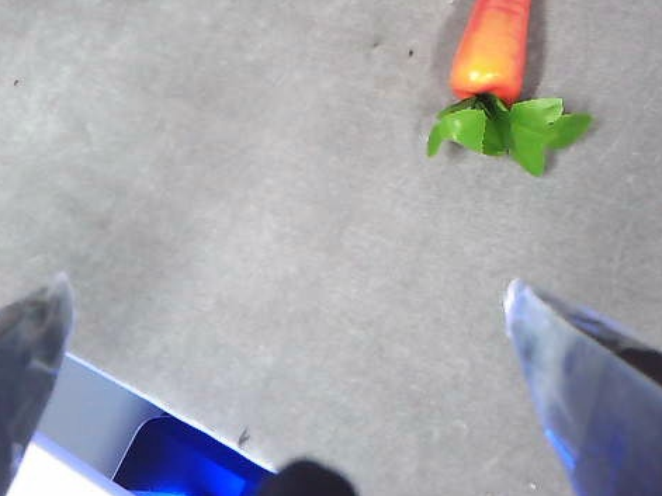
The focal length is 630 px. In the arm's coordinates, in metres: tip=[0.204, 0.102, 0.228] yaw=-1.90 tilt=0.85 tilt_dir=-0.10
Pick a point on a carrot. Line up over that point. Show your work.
Carrot: at (491, 124)
Going straight down, the gripper lands at: (398, 408)
Error right in the picture ≈ 0.062 m
Error up in the picture ≈ 0.135 m
Picture right, in the arm's axes = (cos(yaw), sin(yaw)) = (cos(-1.90), sin(-1.90)) = (-0.323, -0.946)
Picture up, in the arm's axes = (-sin(yaw), cos(yaw)) = (0.946, -0.323)
Move = error right · picture right + error up · picture up = 0.062 · (-0.323, -0.946) + 0.135 · (0.946, -0.323) = (0.108, -0.102) m
Goal = tip + move = (0.204, 0.102) + (0.108, -0.102) = (0.312, 0.000) m
Length of the move = √(0.108² + (-0.102)²) = 0.149 m
Already lined up (within 0.02 m)? 0.149 ≥ 0.02, so no
